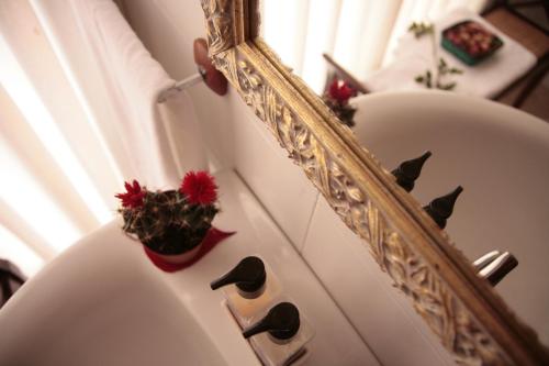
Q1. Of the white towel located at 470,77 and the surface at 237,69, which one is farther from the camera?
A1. The surface at 237,69.

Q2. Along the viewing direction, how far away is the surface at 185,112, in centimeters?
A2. 189.9 cm.

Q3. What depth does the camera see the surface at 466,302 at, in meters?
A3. 1.135 m.

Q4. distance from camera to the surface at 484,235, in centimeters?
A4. 120.6 cm.

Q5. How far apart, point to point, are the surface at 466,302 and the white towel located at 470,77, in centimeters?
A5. 58.2 cm.

